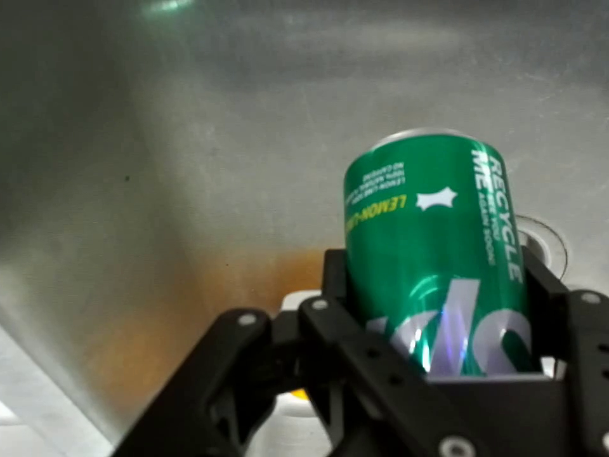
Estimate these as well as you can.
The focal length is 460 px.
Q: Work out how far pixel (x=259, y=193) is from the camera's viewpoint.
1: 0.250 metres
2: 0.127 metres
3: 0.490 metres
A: 1
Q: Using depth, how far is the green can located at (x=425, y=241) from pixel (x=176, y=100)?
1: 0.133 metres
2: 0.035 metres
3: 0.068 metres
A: 1
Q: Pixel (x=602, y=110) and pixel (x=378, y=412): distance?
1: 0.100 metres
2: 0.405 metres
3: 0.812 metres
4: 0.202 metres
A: 4
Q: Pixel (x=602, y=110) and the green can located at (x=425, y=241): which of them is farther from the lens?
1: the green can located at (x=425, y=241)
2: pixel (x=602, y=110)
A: 2
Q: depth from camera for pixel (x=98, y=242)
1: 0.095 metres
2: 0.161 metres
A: 2
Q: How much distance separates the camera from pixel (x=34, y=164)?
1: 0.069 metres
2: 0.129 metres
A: 2
